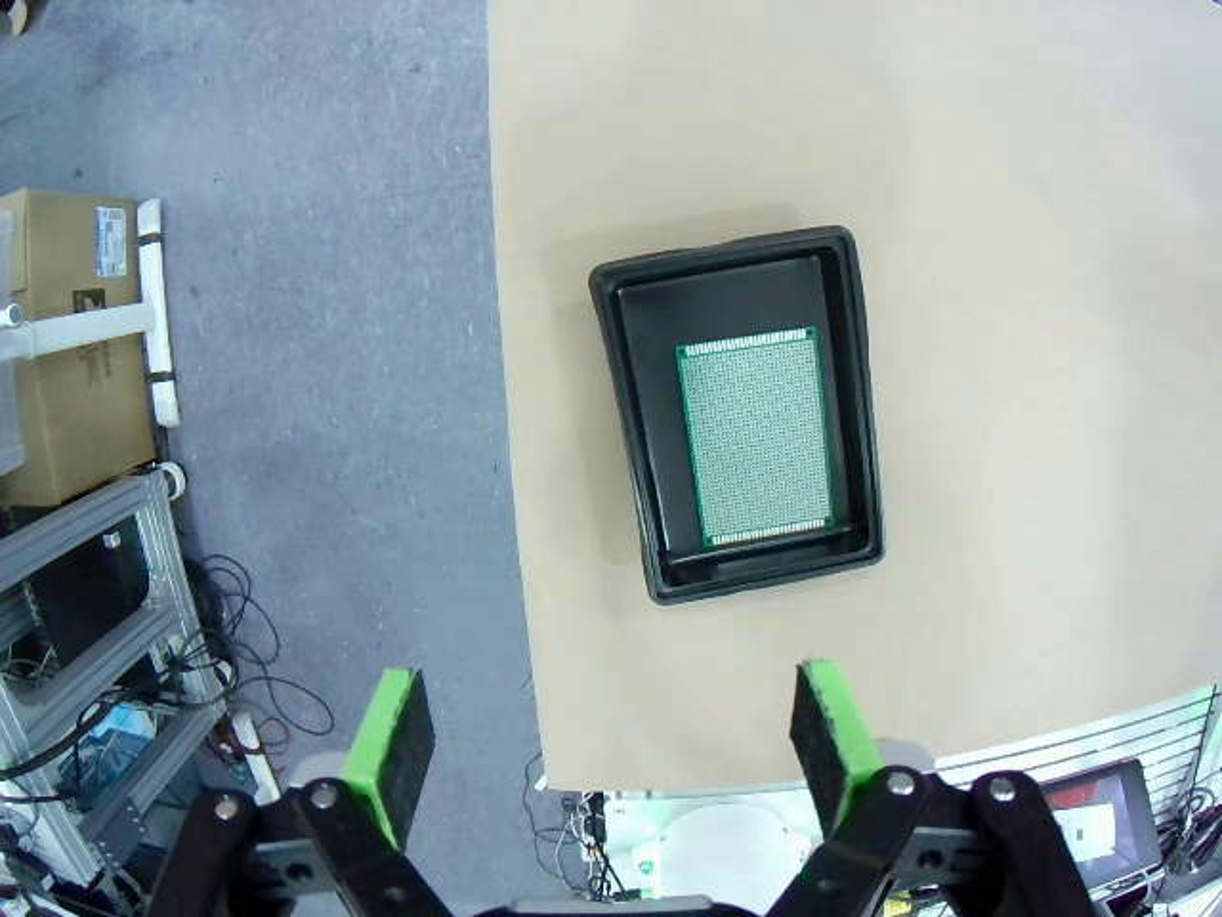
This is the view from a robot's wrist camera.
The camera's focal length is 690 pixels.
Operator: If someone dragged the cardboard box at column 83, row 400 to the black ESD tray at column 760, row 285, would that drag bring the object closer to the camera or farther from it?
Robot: Closer
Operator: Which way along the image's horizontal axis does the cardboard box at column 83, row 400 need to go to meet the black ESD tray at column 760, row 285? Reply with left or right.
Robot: Right
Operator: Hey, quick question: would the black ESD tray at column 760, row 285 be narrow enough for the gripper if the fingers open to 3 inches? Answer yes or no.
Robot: No
